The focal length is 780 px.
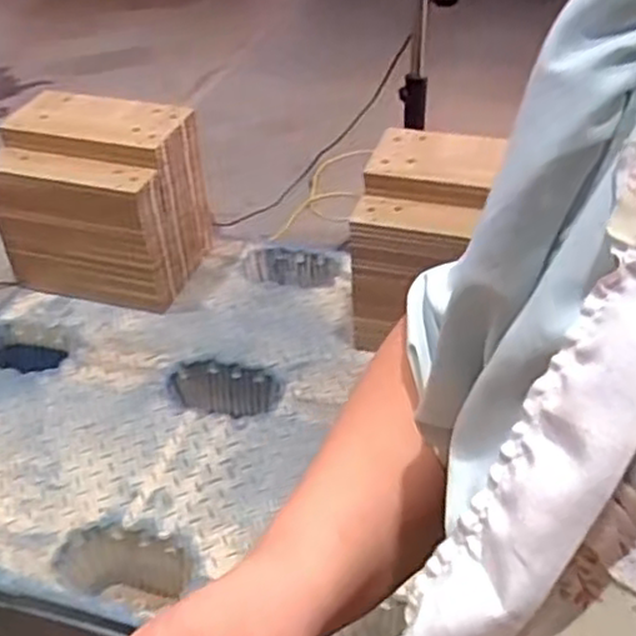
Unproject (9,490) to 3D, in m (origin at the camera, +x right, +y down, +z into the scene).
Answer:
(-0.542, 0.303, 1.372)

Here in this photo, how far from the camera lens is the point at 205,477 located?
4.462 ft

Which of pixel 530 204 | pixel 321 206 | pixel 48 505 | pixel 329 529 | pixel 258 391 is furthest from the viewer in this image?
pixel 321 206

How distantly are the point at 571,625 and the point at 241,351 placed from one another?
1.399 meters

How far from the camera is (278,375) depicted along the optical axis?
5.027 ft

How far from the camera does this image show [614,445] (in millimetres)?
188

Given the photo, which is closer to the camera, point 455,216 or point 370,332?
point 455,216

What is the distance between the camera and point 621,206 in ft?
0.721

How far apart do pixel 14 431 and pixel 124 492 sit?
28.0 cm

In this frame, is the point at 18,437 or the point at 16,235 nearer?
the point at 18,437

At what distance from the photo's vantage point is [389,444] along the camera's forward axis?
0.371 metres

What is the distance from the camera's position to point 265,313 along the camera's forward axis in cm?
165.2

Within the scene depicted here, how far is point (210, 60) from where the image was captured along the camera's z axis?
278.6 cm

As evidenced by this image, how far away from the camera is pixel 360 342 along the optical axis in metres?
1.556

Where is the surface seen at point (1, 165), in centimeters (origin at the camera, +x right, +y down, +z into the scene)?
(-64.2, -31.0, 159.4)

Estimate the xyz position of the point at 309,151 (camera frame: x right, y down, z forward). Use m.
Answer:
(-0.028, -0.533, 2.500)

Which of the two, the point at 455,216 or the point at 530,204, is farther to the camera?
the point at 455,216

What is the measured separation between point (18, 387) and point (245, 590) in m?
1.372

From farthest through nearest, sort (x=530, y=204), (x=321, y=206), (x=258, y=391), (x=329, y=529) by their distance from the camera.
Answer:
(x=321, y=206)
(x=258, y=391)
(x=329, y=529)
(x=530, y=204)

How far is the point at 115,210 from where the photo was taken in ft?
5.038

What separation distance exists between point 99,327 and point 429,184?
784mm

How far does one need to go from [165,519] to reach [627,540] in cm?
119.0

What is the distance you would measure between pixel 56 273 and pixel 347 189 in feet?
2.880
